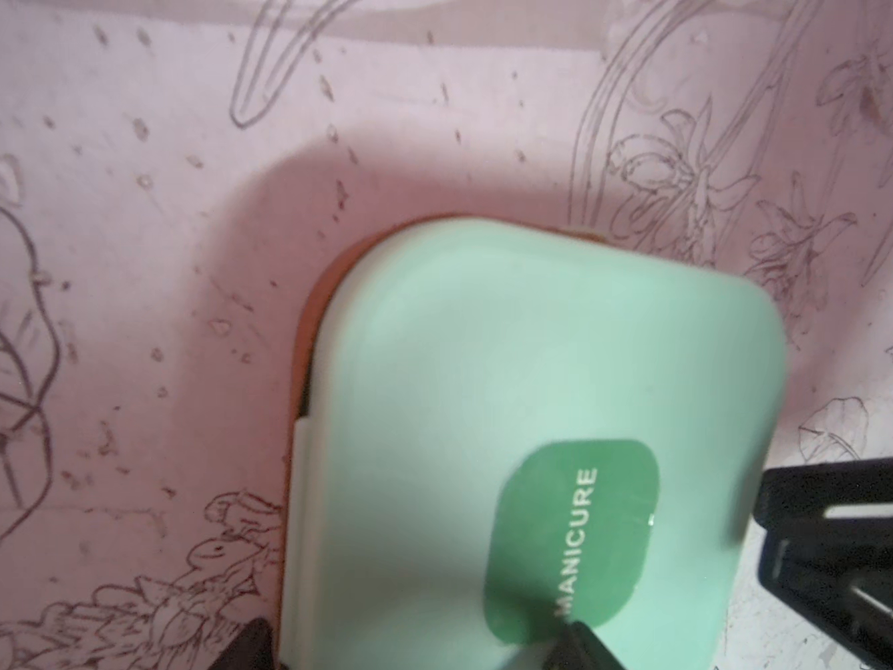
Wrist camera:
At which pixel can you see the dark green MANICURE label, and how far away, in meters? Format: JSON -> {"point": [569, 535], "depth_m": 0.09}
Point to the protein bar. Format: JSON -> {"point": null}
